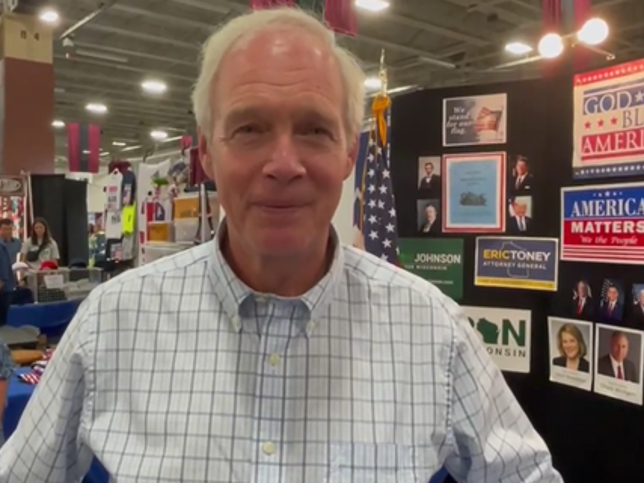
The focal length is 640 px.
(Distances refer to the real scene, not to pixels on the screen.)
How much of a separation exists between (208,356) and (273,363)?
99 millimetres

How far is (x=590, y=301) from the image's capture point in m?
2.56

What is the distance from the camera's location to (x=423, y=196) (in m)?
3.07

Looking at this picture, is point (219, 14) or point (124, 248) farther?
point (219, 14)

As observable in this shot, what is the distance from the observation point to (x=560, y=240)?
2654 mm

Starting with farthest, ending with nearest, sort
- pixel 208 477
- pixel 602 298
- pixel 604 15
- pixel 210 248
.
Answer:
1. pixel 604 15
2. pixel 602 298
3. pixel 210 248
4. pixel 208 477

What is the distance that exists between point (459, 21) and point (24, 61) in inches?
224

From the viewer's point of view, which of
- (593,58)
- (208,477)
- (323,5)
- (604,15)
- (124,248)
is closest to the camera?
(208,477)

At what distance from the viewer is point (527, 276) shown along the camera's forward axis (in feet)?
9.09

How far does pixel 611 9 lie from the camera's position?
8.63 meters

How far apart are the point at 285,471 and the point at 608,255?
197cm

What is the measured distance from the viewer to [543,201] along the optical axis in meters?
2.70

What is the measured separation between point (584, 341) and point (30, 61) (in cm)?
668

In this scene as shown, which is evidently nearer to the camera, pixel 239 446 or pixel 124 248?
pixel 239 446

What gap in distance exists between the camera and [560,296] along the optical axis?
2.67 metres

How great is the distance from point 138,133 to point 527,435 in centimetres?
2024

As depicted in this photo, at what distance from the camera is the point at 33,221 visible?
6945 mm

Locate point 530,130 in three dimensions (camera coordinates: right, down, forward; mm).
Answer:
(875, -467, 2746)

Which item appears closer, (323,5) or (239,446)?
(239,446)

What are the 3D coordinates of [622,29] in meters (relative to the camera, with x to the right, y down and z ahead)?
(4.15, -2.94, 9.09)

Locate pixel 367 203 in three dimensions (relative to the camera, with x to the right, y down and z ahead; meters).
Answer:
(0.21, -0.18, 3.04)

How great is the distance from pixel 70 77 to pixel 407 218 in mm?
11468

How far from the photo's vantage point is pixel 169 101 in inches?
585
